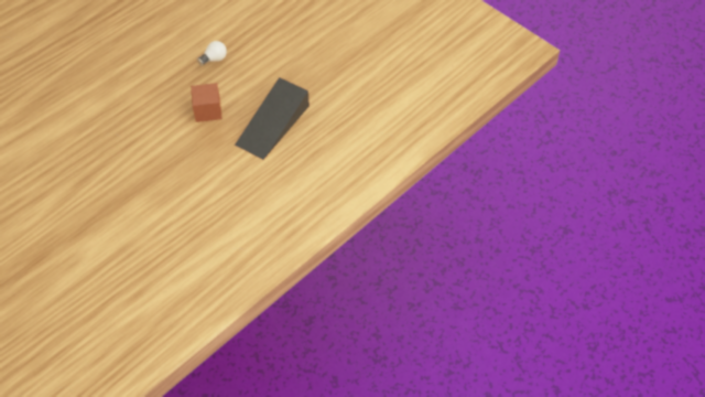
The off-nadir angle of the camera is 36°.
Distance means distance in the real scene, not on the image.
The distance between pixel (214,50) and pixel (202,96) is 8cm.
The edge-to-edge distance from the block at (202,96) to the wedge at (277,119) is 3cm.
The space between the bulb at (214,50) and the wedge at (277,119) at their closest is 9cm.
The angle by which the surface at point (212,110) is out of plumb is 0°.
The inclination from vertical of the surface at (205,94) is 90°.
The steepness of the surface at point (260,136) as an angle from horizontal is 16°.
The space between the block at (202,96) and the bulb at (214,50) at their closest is 5cm.
